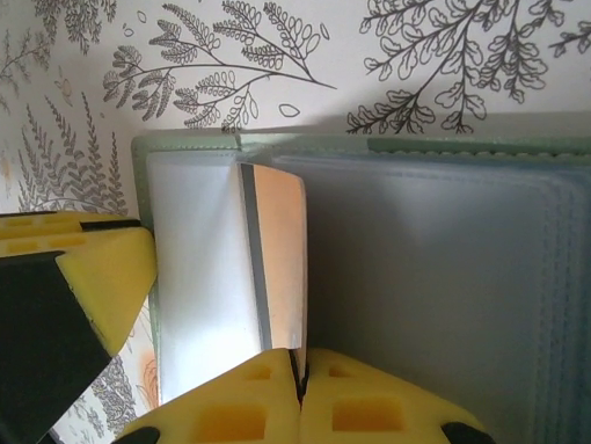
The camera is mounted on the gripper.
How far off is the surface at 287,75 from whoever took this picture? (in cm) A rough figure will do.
11 cm
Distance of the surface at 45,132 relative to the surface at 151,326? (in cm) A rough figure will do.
12 cm
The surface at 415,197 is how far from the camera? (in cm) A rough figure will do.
8 cm
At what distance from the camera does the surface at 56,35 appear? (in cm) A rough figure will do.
19 cm
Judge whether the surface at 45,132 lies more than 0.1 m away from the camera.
Yep
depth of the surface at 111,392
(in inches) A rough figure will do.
9 in
